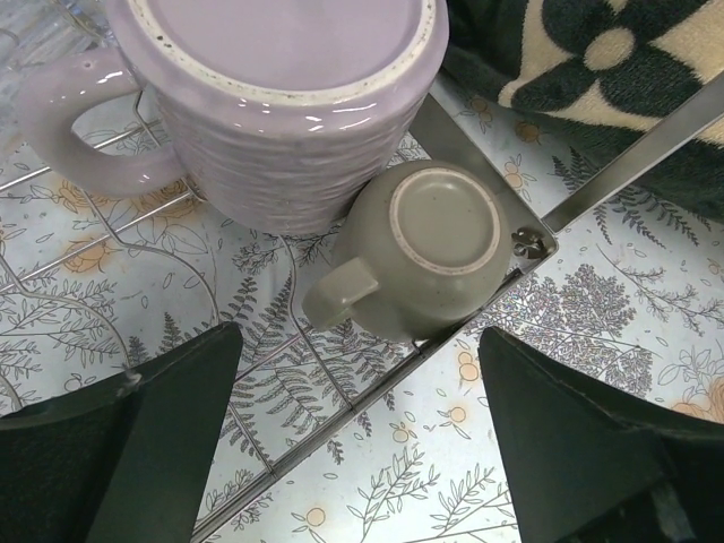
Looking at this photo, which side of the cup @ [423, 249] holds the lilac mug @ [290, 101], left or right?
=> left
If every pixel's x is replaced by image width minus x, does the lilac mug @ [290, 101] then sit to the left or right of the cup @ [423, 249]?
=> right
